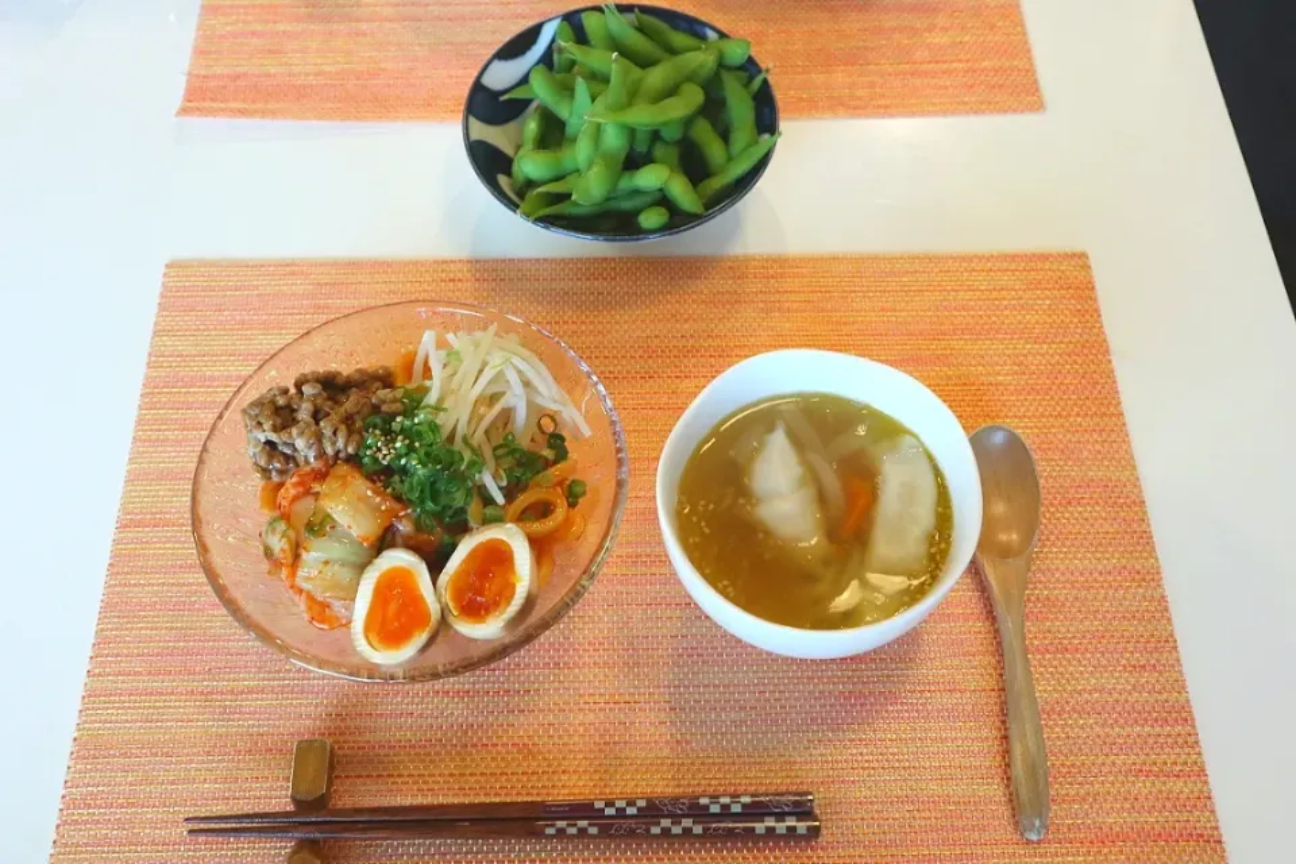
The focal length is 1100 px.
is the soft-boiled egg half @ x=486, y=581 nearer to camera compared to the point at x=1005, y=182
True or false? True.
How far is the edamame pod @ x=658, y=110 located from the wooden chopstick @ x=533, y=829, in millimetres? 295 mm.
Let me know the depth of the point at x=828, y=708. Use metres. 0.421 m.
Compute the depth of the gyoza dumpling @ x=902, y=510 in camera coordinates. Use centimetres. 40.5 cm.
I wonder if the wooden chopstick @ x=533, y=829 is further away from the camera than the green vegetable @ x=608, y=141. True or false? False.
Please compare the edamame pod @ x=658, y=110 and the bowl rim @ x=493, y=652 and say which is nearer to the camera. The bowl rim.
